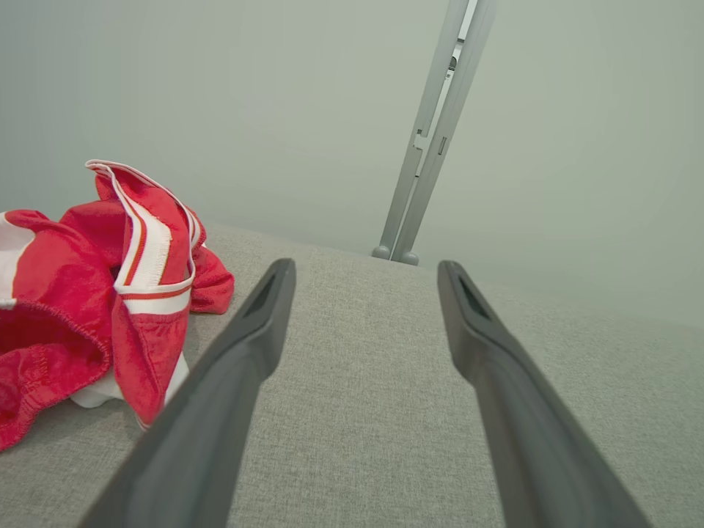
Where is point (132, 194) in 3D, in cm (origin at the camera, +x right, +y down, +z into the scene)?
(-17.9, -5.7, 28.8)

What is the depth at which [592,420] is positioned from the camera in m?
0.305

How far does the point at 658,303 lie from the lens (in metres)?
0.869

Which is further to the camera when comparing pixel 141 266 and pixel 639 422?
pixel 639 422

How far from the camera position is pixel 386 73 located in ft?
2.118

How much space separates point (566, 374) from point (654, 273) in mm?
704

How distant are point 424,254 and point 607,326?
1.356 ft

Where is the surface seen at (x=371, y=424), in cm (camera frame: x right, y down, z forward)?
(1.4, 11.5, 25.9)

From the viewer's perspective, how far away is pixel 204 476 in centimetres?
5.8

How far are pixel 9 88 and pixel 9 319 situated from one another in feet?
2.519

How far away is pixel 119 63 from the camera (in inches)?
25.33

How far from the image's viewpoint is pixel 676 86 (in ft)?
2.073

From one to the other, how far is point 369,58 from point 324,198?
0.928 ft

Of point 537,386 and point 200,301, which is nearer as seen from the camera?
point 537,386

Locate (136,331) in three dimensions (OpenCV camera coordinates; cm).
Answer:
(-12.3, 3.9, 20.5)

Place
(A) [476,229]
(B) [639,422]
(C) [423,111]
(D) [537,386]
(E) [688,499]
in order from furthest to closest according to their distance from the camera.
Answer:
(A) [476,229], (C) [423,111], (B) [639,422], (E) [688,499], (D) [537,386]

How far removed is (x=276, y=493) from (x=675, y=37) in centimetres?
90.7

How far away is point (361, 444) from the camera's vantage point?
0.244 meters

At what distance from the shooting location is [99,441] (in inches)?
8.32

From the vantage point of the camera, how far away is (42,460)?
0.196m

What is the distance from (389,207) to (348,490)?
0.620m

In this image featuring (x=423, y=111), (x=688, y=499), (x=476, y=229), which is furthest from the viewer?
(x=476, y=229)
